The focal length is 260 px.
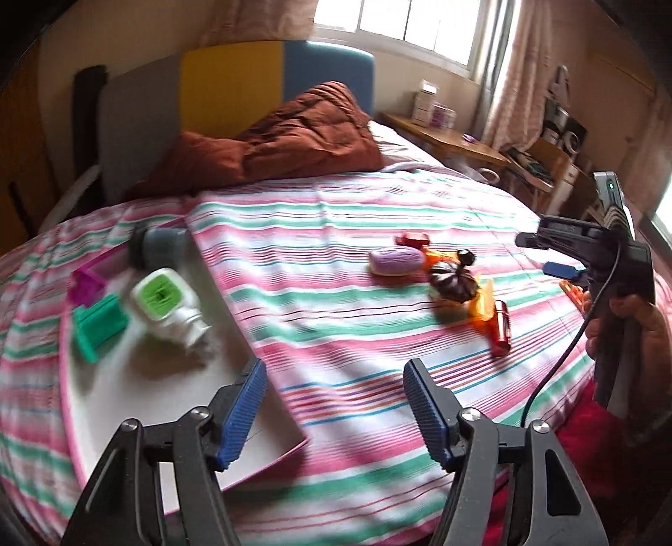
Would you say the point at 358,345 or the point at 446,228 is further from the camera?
the point at 446,228

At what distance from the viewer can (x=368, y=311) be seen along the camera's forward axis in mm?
261

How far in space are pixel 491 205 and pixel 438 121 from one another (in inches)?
35.83

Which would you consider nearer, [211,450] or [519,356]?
[211,450]

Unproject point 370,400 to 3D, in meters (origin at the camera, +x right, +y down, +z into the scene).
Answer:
(0.030, 0.086, 0.196)

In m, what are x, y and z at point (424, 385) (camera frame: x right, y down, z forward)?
(0.036, 0.036, 0.094)

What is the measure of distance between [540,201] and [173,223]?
2.29 meters

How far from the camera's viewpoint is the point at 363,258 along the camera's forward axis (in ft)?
1.04

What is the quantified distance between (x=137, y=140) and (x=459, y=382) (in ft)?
3.71

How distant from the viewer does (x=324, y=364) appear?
0.702 ft

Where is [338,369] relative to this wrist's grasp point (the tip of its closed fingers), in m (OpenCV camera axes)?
(0.004, 0.029, 0.081)

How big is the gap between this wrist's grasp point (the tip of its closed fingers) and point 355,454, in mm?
90

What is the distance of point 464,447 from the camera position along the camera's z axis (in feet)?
0.20

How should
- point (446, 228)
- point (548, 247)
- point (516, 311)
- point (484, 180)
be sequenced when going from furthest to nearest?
point (484, 180) > point (446, 228) > point (516, 311) > point (548, 247)

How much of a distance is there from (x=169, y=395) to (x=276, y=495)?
11.6 cm

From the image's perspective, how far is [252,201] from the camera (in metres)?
0.38

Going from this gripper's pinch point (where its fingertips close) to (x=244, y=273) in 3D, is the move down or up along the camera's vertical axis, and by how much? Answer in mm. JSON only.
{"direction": "up", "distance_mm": 56}

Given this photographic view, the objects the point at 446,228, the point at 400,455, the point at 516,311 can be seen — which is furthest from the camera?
the point at 446,228

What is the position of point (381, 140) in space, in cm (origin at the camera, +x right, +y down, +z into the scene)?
(13.3, -42.6, 62.1)

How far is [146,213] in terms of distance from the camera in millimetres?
332

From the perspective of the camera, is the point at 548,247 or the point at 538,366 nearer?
the point at 548,247

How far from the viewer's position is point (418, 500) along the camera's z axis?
140 mm

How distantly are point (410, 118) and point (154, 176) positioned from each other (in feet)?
4.16

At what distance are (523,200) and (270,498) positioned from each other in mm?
2236

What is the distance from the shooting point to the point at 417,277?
308 mm

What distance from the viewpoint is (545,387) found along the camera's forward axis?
0.692 feet

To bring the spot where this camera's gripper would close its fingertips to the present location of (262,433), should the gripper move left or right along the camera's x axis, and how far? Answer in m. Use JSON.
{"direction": "left", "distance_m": 0.052}
